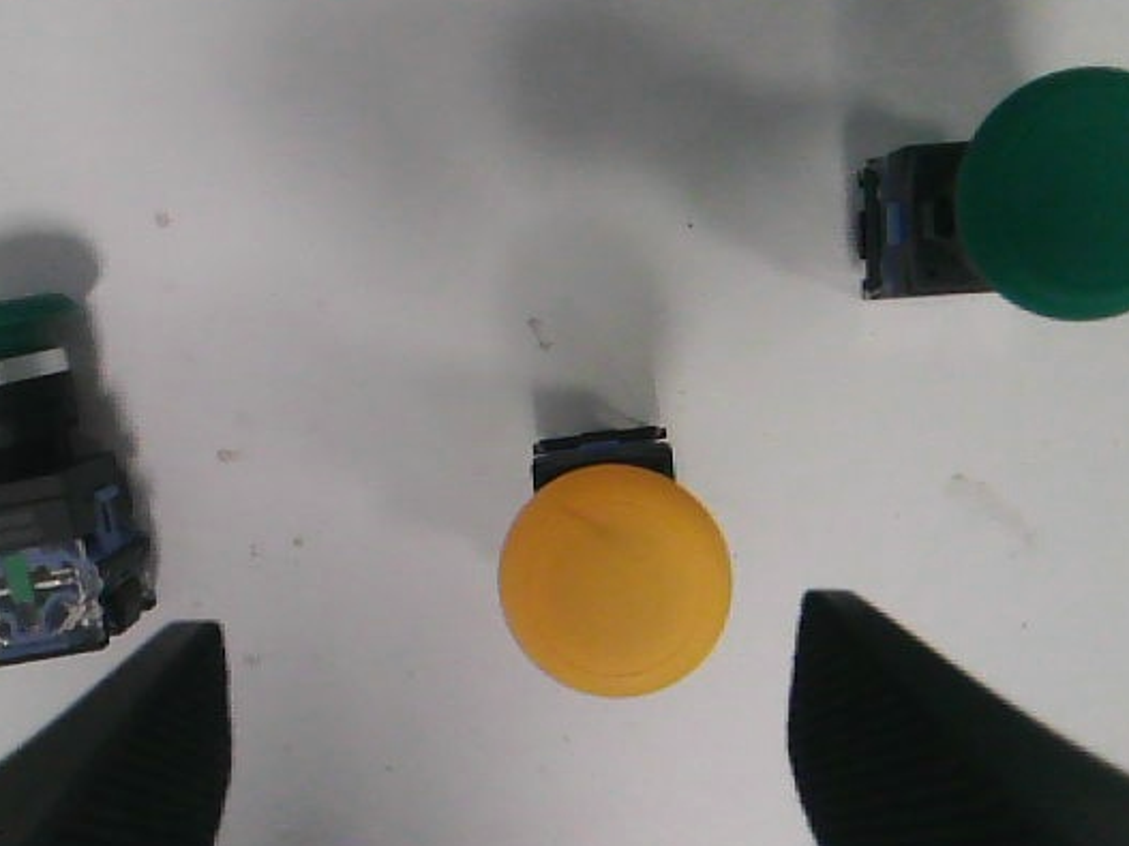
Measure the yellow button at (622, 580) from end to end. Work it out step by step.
True size ≈ 3.8 cm
Endpoints: (500, 580), (731, 580)
Size in the image = 731 - 500 = 231 px
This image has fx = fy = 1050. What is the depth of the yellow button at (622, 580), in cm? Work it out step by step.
Distance = focal length * true size / size in the image = 1050 * 3.8 / 231 = 17.3 cm
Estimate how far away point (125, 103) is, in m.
0.252
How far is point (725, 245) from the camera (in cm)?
24.4
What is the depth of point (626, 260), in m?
0.246
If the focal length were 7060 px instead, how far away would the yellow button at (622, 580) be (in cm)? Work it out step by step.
Distance = focal length * true size / size in the image = 7060 * 3.8 / 231 = 116.1 cm
